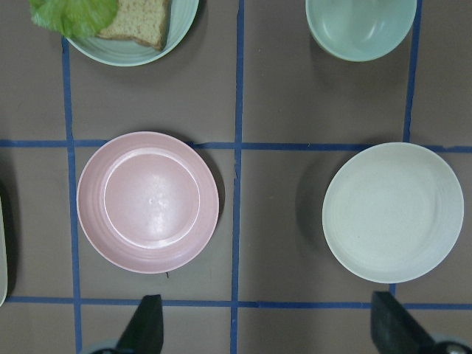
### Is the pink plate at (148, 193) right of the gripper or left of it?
Left.

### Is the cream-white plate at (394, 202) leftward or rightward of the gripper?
Right.

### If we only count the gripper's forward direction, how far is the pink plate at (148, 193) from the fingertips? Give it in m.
Approximately 0.347 m.

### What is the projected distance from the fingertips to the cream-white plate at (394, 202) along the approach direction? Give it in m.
Approximately 0.343 m.

